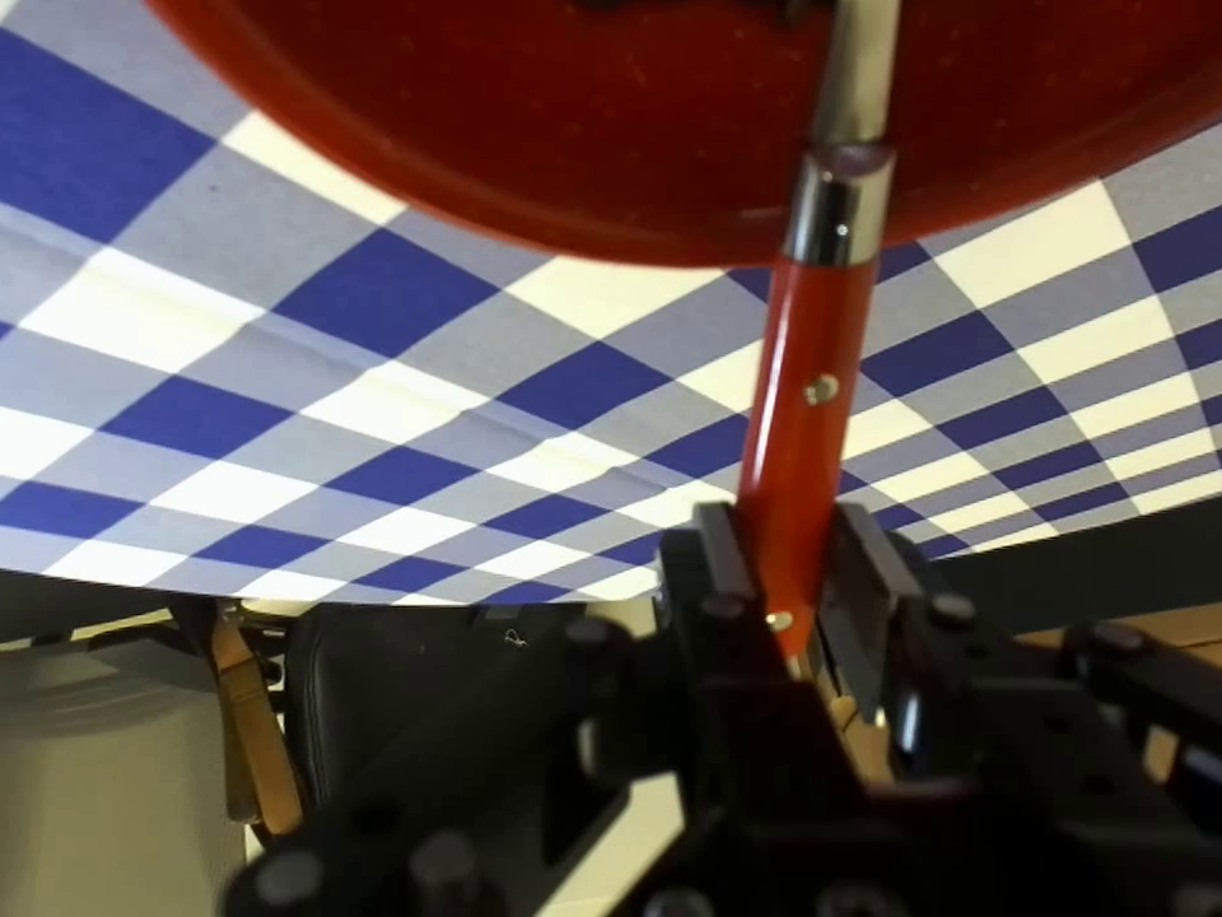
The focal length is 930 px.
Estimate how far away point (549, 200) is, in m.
0.138
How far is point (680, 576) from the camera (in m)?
0.142
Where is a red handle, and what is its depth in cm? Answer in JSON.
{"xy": [817, 294], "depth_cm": 13.0}
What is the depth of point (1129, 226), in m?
0.266
